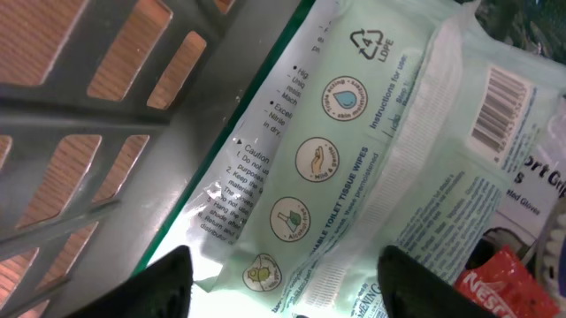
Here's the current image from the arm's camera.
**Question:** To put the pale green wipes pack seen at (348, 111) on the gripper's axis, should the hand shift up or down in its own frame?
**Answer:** Up.

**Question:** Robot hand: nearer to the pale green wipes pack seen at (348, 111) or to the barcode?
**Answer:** The pale green wipes pack.

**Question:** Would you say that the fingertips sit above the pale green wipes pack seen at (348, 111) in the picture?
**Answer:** No.

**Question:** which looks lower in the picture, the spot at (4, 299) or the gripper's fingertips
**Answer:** The spot at (4, 299).

